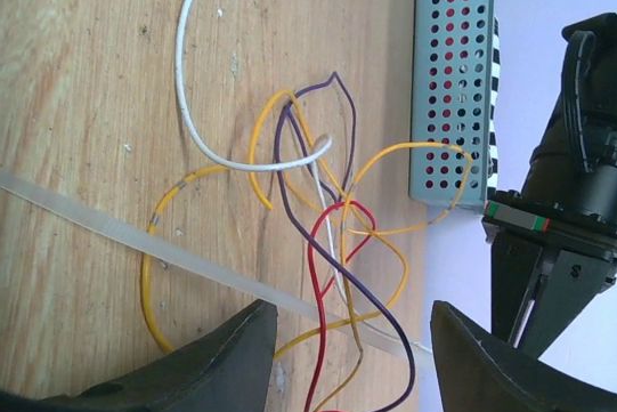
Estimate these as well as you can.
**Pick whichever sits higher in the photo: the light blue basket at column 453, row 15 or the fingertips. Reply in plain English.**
The light blue basket at column 453, row 15 is higher in the photo.

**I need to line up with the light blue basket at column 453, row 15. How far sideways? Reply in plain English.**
Compared with the fingertips, the light blue basket at column 453, row 15 sits off to the side by 9.6 centimeters right.

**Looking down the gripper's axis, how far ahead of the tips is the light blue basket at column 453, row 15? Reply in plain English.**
The forward offset of the light blue basket at column 453, row 15 from the gripper's fingertips along the tool axis is 41.1 centimeters.

